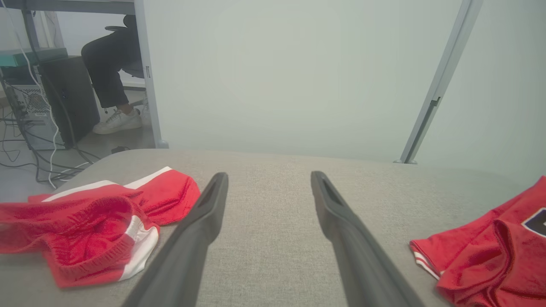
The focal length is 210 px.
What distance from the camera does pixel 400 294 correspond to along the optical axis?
0.052 metres

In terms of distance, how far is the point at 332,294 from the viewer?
0.217 m

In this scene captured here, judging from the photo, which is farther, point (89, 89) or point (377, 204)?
point (89, 89)

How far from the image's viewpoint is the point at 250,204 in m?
0.324

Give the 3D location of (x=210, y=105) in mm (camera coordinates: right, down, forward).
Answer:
(-220, -208, 747)

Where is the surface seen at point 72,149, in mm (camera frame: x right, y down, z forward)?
(-1157, -85, 1164)

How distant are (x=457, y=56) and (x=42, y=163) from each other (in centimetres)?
186.1

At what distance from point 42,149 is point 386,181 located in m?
1.654

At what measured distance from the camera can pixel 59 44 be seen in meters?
2.228

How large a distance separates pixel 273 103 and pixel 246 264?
1.998 ft

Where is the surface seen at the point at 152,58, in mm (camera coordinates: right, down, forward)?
(-393, -346, 668)

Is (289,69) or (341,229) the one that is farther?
(289,69)

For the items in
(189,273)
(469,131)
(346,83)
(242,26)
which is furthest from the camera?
(469,131)

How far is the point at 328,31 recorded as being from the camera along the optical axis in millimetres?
640

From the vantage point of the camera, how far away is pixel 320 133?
805 mm

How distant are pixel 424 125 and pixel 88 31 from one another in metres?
3.352

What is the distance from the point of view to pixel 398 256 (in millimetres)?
262

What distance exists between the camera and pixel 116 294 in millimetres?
197

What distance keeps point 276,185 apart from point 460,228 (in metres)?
0.275

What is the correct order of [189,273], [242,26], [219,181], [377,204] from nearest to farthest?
[189,273] < [219,181] < [377,204] < [242,26]

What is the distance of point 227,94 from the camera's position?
72.8 centimetres

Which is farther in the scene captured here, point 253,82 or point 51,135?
point 51,135

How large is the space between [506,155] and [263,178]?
1154 mm
